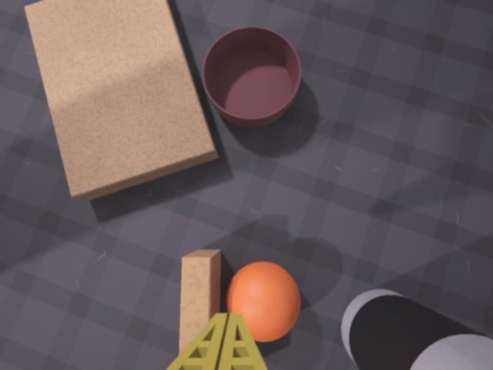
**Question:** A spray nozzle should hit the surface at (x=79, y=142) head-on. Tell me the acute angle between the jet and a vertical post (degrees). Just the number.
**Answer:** 0

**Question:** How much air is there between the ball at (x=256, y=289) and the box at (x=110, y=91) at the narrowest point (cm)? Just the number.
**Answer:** 7.3

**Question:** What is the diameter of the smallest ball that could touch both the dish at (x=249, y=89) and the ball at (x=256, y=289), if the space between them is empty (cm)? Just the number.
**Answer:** 8.7

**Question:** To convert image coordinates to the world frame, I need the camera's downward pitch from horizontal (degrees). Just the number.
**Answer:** 82

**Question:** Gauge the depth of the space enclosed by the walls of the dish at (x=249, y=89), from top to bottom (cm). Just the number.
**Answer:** 2.2

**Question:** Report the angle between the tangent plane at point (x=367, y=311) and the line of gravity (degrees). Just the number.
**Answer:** 0

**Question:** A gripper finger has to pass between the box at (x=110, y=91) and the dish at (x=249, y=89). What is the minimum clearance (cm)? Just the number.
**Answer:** 0.6

